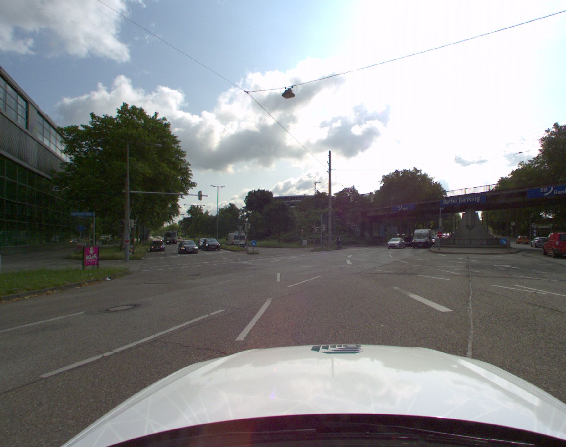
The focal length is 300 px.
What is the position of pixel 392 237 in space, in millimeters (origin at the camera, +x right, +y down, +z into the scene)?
(27575, 3362, 72455)

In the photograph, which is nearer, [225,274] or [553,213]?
[225,274]

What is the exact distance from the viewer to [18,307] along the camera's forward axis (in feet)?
34.5

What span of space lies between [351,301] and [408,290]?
230cm

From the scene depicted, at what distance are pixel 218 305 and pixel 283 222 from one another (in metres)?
48.8

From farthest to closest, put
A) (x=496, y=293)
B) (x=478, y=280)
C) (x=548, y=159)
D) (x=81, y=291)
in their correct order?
1. (x=548, y=159)
2. (x=81, y=291)
3. (x=478, y=280)
4. (x=496, y=293)

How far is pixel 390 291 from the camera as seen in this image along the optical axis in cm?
842

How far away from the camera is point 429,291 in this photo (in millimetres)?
8054

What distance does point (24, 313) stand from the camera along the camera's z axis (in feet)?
32.5

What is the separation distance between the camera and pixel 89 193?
31.6 m

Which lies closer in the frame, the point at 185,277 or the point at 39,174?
the point at 185,277

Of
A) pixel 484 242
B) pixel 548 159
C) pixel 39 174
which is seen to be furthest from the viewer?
pixel 548 159

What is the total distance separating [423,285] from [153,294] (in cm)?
949

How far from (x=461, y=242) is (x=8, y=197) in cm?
5074

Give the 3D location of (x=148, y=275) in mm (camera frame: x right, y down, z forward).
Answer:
(-8053, 3218, 20309)

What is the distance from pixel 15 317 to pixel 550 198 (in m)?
38.5

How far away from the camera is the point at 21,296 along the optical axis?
1160 centimetres

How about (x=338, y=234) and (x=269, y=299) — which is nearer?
(x=269, y=299)

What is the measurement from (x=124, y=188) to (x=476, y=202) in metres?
38.2

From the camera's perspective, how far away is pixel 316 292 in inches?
366

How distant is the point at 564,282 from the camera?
29.6 feet

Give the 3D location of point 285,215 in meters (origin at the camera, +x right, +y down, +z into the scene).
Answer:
(0.86, -1.50, 57.52)

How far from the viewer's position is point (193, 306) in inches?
328
